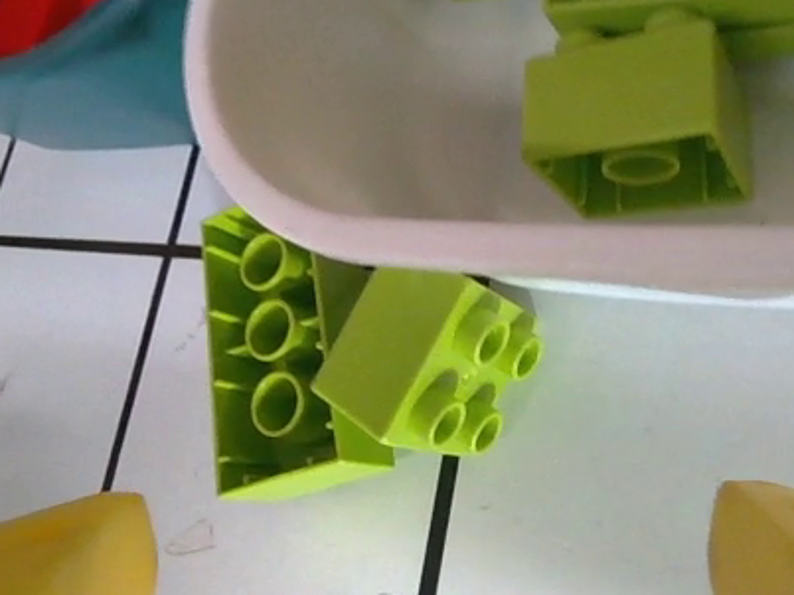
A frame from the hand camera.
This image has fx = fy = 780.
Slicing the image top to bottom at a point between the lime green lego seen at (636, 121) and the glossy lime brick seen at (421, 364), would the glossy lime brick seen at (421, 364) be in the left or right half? left
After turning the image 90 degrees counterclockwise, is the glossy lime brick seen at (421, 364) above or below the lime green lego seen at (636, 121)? below
